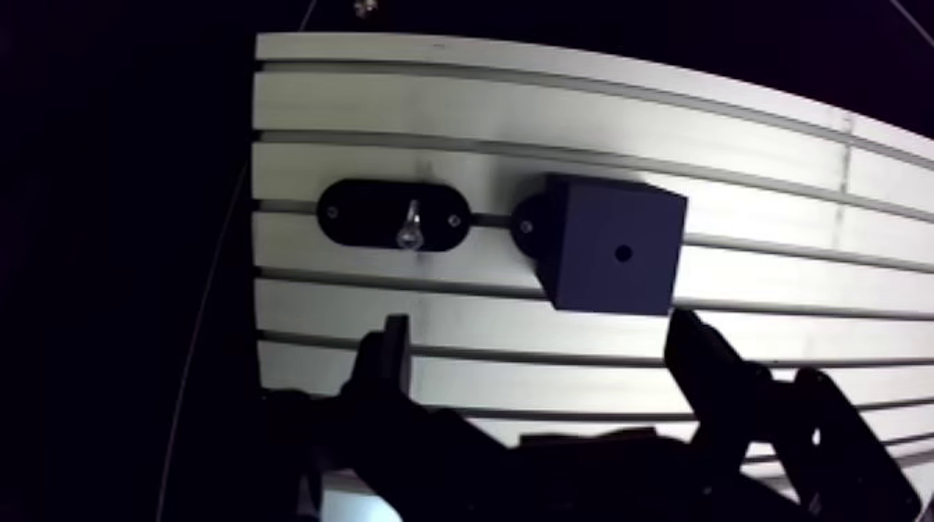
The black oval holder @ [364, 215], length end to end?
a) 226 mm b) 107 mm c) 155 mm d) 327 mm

b)

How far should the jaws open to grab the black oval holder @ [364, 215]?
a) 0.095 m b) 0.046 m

b)

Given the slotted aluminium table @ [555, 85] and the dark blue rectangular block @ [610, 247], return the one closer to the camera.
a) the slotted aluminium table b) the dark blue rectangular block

b)

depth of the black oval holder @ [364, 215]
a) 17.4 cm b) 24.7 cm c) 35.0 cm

c)

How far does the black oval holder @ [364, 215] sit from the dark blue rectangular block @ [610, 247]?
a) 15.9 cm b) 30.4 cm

a)

